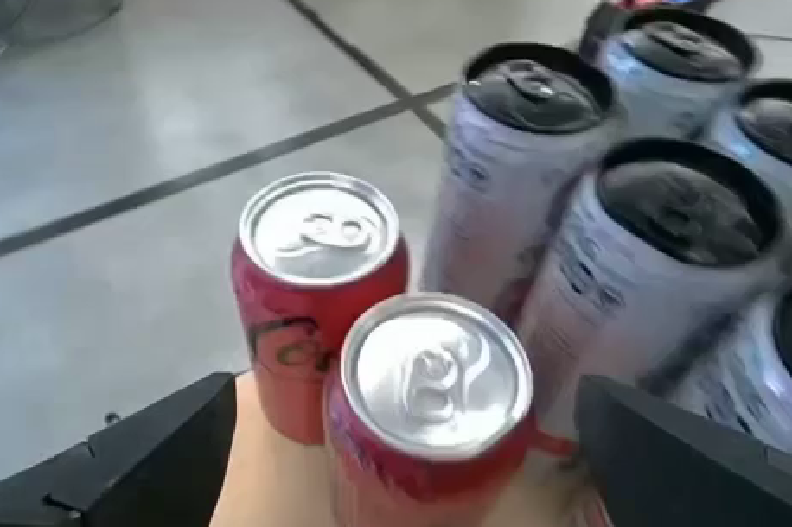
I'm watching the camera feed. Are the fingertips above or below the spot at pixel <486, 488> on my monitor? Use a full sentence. The fingertips appear above the spot at pixel <486, 488> in the photo.
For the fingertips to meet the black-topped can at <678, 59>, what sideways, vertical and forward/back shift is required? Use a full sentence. Along the gripper's own axes, the black-topped can at <678, 59> is offset from the fingertips by 0.110 m right, 0.071 m up and 0.135 m forward.
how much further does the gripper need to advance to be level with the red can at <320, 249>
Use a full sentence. Measured along the approach axis, the fingertips are short of the red can at <320, 249> by 0.086 m.
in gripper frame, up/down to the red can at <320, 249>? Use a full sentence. According to the wrist camera, the red can at <320, 249> sits relative to the claw's center line at 0.008 m up.
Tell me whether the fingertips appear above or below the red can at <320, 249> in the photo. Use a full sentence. The fingertips appear below the red can at <320, 249> in the photo.
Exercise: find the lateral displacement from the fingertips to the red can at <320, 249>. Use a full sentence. The lateral offset of the red can at <320, 249> from the gripper fingertips is 0.024 m left.
